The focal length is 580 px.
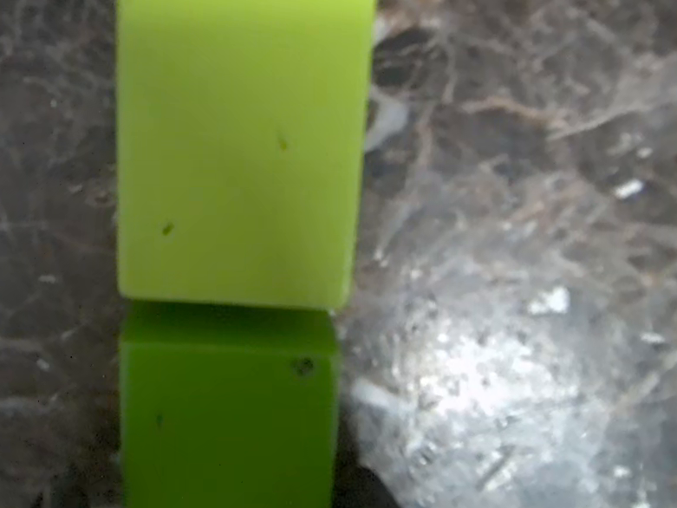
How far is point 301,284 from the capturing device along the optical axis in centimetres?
7.6

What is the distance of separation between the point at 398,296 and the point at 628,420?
40mm

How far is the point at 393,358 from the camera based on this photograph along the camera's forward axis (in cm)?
9.8

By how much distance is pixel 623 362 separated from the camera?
10.3cm

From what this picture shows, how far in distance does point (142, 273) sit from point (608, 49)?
0.068 m

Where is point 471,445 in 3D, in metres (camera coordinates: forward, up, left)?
(0.105, -0.027, -0.019)

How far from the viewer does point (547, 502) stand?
0.110 m

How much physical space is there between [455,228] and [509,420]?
31 millimetres

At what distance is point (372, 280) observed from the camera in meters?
0.093

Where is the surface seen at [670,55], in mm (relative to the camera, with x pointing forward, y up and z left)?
(88, 26, -43)

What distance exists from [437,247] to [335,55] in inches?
1.41

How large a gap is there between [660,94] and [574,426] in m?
0.048

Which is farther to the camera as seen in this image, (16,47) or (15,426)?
(15,426)

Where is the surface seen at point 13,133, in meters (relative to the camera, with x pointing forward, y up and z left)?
(0.077, 0.016, 0.048)

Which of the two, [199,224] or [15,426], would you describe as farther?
[15,426]

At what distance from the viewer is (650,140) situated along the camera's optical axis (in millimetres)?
92

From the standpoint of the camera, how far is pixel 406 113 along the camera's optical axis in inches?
3.35

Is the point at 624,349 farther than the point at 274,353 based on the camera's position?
Yes

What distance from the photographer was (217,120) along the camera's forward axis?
0.220 feet

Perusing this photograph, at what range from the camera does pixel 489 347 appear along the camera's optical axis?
0.099 m
